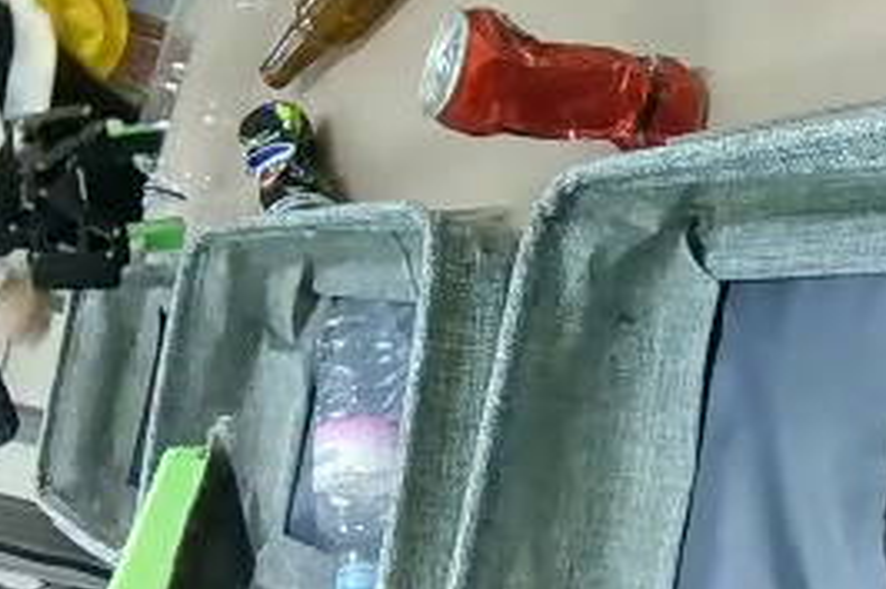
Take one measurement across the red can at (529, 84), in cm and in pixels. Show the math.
Actual size ≈ 12.8 cm
Endpoints: (428, 57), (695, 129)
Apparent size = √((695 - 428)² + (129 - 57)²) = 277 px
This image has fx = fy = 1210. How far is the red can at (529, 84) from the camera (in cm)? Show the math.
Distance from the camera = focal length × actual size / apparent size = 1210 × 12.8 / 277 = 55.9 cm
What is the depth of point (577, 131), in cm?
54.3
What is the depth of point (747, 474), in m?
0.456
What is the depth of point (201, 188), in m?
1.077
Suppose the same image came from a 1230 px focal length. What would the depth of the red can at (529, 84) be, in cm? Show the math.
Distance from the camera = focal length × actual size / apparent size = 1230 × 12.8 / 277 = 56.8 cm
